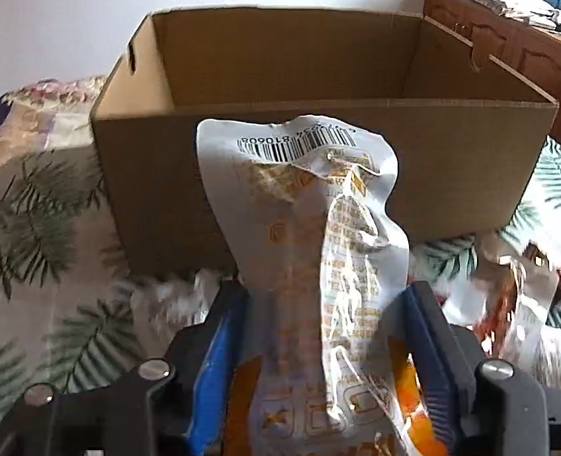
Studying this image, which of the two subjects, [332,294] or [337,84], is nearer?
[332,294]

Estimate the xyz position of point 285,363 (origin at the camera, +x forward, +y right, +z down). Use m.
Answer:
(0.095, 0.001, 0.033)

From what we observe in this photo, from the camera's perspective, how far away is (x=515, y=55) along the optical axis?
1383mm

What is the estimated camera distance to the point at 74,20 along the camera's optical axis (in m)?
1.616

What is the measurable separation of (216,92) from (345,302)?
36.9 cm

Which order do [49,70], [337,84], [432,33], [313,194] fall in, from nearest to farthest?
[313,194], [432,33], [337,84], [49,70]

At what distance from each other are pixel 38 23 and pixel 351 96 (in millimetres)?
1904

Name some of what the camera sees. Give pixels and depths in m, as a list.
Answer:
- open cardboard box [461,169]: 0.253 m

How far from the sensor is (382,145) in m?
0.132

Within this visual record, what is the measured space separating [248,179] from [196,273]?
0.171 meters

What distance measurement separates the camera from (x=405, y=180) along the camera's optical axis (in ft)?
0.823

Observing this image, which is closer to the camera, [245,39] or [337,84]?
[245,39]

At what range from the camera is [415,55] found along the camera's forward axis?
0.417 m

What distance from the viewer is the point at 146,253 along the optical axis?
257 millimetres

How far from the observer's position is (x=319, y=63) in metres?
0.417

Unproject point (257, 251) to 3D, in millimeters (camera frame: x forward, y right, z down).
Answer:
(115, -7, 7)

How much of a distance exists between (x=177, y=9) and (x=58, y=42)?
1795mm

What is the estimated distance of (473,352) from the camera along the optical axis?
8.2 cm
